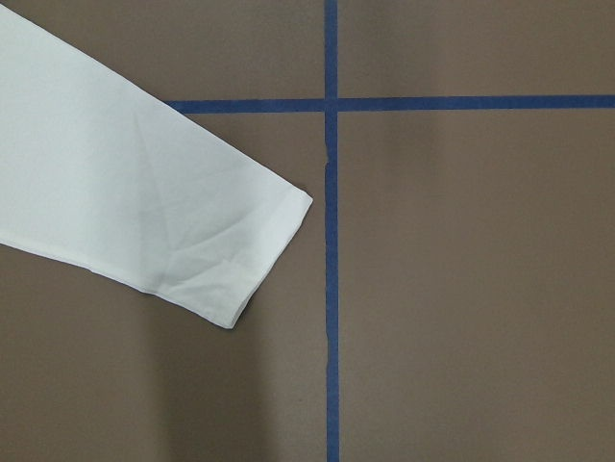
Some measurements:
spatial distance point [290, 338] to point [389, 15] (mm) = 262
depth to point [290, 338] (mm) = 354
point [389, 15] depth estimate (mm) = 340
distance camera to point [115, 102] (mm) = 344
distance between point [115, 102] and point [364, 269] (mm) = 233
